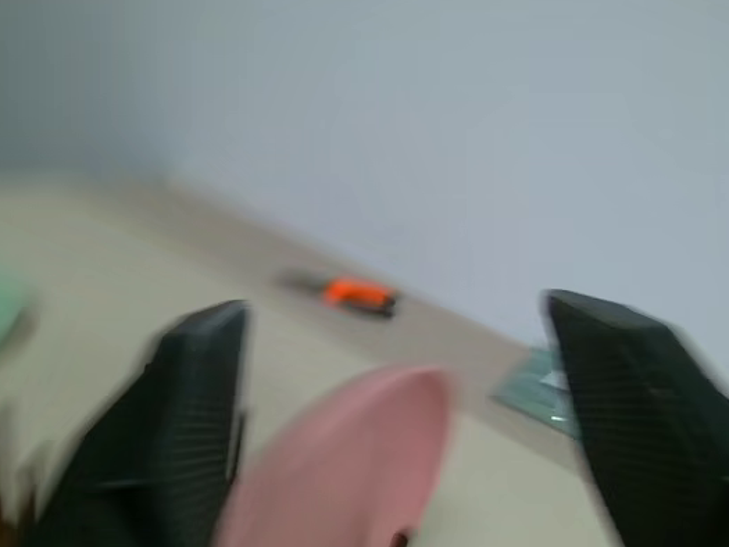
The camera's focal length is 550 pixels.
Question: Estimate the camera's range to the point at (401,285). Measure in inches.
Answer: Around 29.8 inches.

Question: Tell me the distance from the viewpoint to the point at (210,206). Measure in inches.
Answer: Around 36.0 inches.

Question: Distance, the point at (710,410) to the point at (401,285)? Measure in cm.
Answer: Around 69.2 centimetres.

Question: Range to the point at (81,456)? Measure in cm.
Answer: Around 6.1 centimetres.

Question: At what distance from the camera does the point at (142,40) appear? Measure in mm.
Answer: Around 897 millimetres.

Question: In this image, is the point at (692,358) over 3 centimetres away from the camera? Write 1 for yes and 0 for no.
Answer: 1

